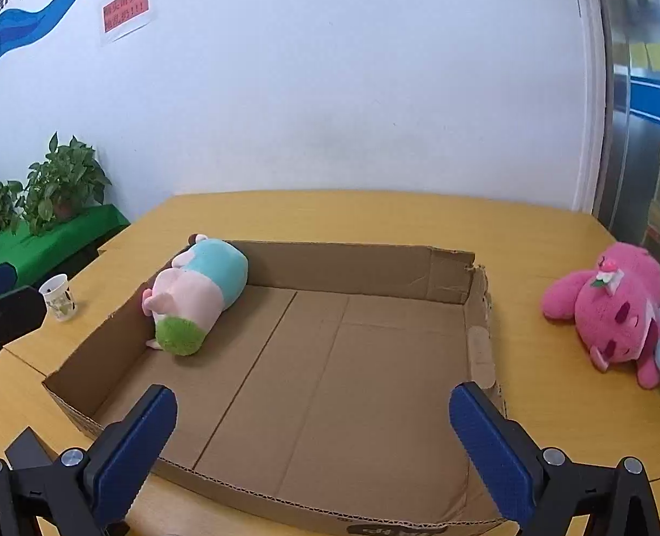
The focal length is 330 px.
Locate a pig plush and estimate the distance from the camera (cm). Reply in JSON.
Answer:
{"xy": [196, 295], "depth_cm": 37.6}

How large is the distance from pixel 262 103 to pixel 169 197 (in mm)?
487

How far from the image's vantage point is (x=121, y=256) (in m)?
0.67

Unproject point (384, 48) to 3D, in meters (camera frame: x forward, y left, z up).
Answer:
(0.683, -0.140, 0.543)

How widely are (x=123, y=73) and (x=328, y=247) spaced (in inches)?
39.80

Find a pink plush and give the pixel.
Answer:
[608,306]

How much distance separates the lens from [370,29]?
66.3 centimetres

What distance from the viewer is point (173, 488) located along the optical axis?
23.8 cm

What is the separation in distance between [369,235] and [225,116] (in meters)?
0.57

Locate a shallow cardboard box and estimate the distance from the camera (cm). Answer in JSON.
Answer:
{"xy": [479, 357], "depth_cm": 27.7}

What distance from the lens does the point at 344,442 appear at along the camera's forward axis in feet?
0.92

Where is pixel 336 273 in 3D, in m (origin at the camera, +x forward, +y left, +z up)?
(0.475, -0.009, -0.008)

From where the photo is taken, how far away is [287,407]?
1.051ft

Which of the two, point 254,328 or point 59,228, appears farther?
point 59,228

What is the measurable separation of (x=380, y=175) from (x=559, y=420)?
73.3cm

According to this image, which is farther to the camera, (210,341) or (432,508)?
(210,341)

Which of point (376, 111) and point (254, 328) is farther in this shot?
point (376, 111)

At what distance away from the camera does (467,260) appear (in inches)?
16.40

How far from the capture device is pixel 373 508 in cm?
22.1

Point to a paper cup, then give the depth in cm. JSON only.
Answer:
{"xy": [61, 297], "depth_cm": 45.0}

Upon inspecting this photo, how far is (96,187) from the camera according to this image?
1005mm
